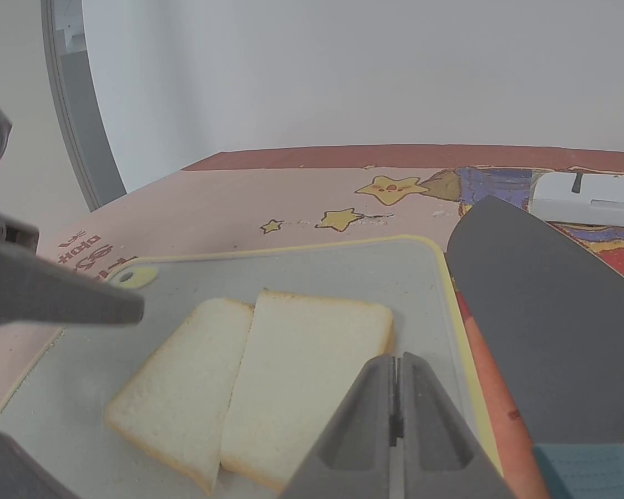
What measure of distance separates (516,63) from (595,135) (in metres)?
0.137

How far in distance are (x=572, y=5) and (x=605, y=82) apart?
10.1cm

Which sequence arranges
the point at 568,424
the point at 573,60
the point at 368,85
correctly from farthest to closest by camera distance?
1. the point at 368,85
2. the point at 573,60
3. the point at 568,424

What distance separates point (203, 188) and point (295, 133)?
19.9 centimetres

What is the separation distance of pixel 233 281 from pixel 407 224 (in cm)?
12.2

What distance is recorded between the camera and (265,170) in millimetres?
416

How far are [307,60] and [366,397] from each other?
481 mm

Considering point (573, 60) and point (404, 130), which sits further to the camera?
point (404, 130)

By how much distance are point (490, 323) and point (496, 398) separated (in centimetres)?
3.3

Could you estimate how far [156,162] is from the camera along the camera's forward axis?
0.905 m

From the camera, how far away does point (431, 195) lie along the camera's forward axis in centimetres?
22.3

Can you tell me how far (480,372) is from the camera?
9.1 centimetres

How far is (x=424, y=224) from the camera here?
0.617 feet

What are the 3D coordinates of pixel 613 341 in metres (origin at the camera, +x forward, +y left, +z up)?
(0.067, -0.108, -0.041)

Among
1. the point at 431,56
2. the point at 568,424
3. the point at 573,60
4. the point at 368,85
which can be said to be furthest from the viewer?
the point at 368,85

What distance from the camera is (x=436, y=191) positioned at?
230mm

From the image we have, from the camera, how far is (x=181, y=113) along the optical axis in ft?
2.304

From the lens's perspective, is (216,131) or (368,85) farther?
(216,131)

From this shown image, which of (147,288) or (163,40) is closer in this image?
(147,288)

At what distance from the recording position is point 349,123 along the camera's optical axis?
0.426 metres

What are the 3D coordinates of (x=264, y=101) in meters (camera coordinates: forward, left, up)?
(0.511, 0.100, 0.272)

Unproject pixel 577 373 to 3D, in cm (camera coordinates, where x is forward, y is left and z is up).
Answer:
(6.8, -8.6, -4.8)

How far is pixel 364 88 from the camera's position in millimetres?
379
